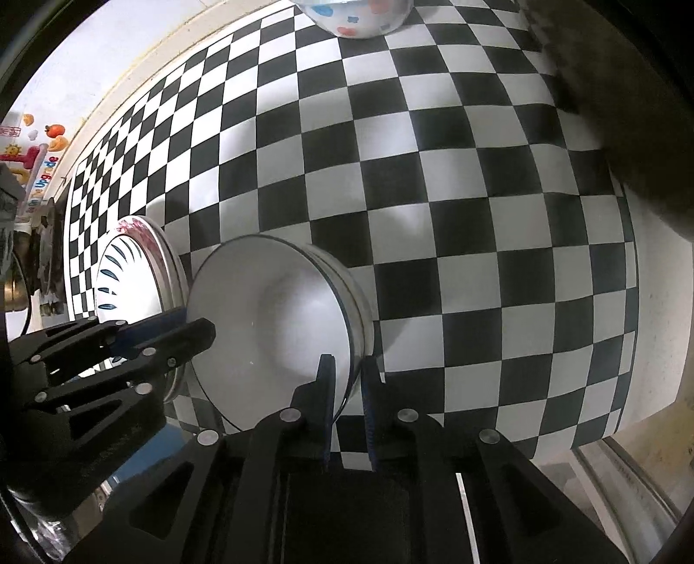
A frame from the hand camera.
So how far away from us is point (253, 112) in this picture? 18.7 cm
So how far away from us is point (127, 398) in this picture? 7.0 cm
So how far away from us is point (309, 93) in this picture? 17.2 cm
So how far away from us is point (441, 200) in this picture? 15.8 cm
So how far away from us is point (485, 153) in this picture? 14.5 cm
